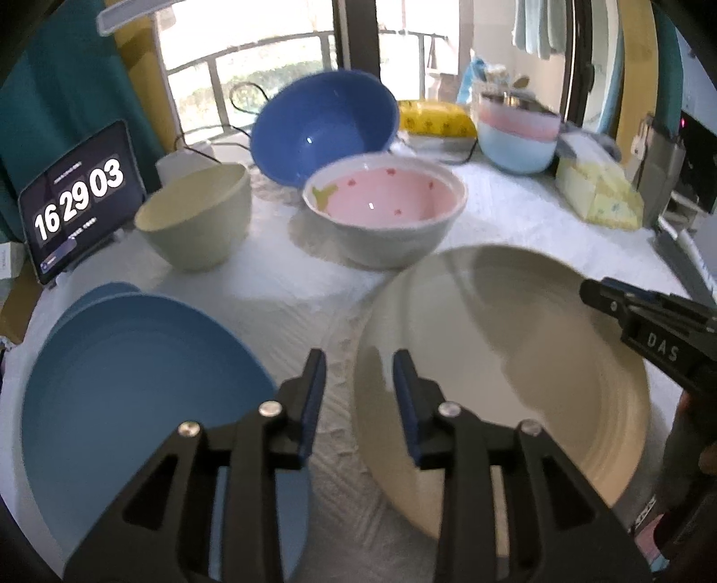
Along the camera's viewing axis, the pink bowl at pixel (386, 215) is 0.243 m out.
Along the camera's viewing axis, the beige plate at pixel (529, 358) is 0.138 m out.
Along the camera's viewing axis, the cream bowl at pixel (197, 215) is 0.170 m out.
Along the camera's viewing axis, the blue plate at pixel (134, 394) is 0.121 m out.
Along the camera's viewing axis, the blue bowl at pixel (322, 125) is 0.305 m out.
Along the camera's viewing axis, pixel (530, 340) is 0.145 m out.
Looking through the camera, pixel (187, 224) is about 0.170 m away.
